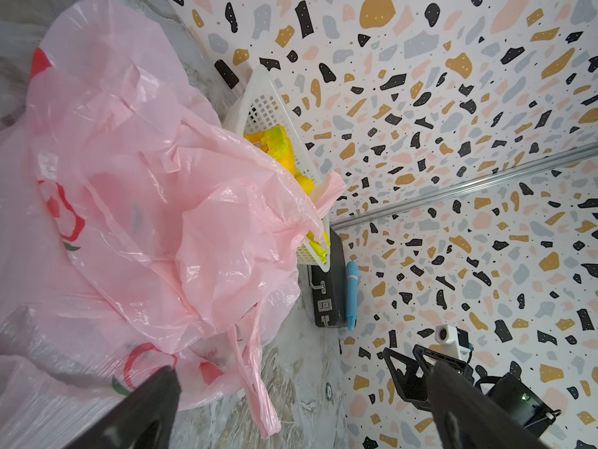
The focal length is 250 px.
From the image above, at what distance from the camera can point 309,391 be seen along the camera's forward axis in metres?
0.550

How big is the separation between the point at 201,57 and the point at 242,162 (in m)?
0.374

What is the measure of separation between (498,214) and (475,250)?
0.141 m

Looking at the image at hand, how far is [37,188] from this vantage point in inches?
8.39

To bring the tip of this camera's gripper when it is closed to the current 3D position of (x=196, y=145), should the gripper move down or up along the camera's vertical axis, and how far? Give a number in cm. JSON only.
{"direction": "up", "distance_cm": 12.0}

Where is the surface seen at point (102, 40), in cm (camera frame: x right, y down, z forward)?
(-13.6, -12.0, 18.2)

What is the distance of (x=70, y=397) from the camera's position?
7.75 inches

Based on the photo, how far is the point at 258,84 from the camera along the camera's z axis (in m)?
0.495

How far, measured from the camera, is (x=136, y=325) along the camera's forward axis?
0.239 m

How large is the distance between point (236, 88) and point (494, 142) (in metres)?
0.749

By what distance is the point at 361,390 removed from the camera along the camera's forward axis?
78.6 cm

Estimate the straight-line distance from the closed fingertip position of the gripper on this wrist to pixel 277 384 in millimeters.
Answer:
420

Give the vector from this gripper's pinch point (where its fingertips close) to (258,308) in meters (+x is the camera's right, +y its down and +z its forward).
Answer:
(-0.044, 0.028, 0.166)

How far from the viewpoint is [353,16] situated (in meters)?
0.486

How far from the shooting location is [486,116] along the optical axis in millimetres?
675

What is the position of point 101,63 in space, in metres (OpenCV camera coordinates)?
(-0.136, -0.104, 0.180)

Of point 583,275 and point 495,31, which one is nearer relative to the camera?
point 495,31

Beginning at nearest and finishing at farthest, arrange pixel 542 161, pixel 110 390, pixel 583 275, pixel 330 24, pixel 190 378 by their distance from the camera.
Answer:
pixel 110 390, pixel 190 378, pixel 330 24, pixel 583 275, pixel 542 161

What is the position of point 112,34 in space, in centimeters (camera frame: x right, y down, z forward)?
(-13.1, -12.5, 18.4)

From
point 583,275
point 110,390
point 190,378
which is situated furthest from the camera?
point 583,275

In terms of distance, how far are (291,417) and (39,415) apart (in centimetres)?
39.4

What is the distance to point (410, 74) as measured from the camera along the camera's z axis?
579 mm

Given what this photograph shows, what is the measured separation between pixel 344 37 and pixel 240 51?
0.699ft

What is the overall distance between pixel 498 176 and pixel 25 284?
3.709 ft

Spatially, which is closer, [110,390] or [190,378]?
[110,390]

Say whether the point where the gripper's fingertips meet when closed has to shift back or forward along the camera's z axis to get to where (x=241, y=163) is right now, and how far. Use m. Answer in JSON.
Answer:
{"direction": "forward", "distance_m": 0.144}

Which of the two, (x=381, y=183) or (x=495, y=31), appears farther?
(x=381, y=183)
